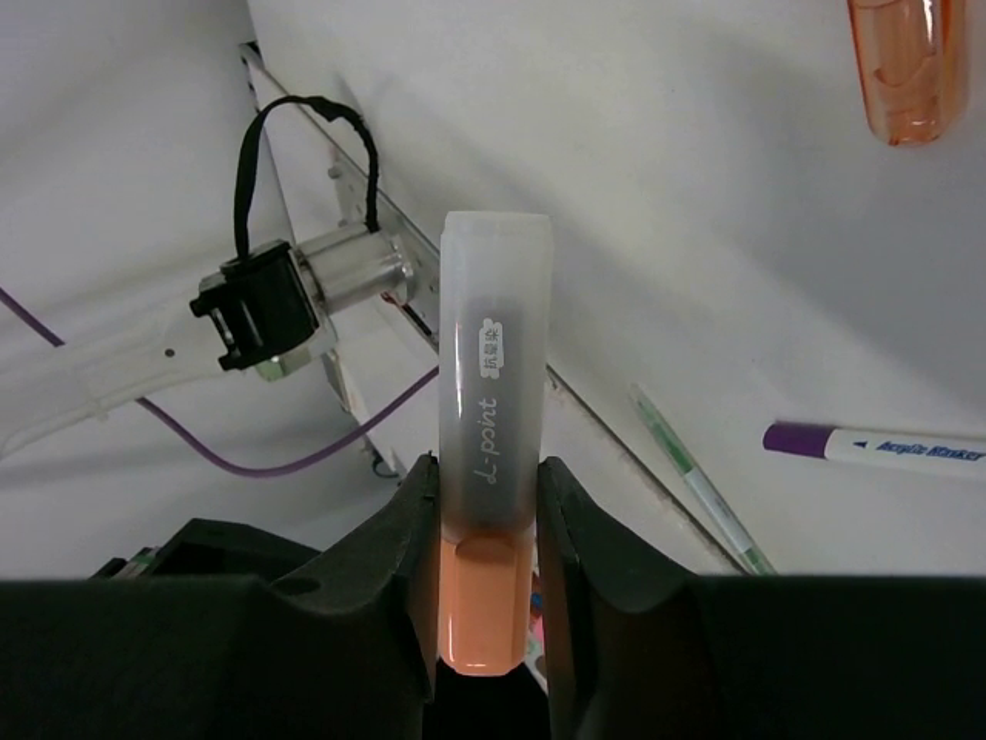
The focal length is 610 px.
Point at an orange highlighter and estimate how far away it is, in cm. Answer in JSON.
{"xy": [495, 253], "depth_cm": 11.8}
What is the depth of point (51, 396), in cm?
42.0
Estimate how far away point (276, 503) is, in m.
1.345
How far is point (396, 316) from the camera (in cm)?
62.6
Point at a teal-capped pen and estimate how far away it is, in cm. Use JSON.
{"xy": [710, 500], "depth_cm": 31.9}
